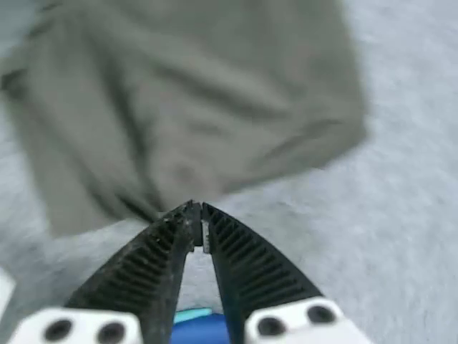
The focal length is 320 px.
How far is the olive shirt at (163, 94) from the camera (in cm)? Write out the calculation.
Real span ≈ 21.2 cm
Edges: (14, 126), (354, 54)
Span in pixels = √((354 - 14)² + (126 - 54)²) = 348 px
Distance = focal length × real span / span in pixels = 320 × 21.2 / 348 = 19.5 cm
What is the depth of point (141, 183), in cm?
20.7
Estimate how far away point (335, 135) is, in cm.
23.4
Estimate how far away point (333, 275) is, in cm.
28.3
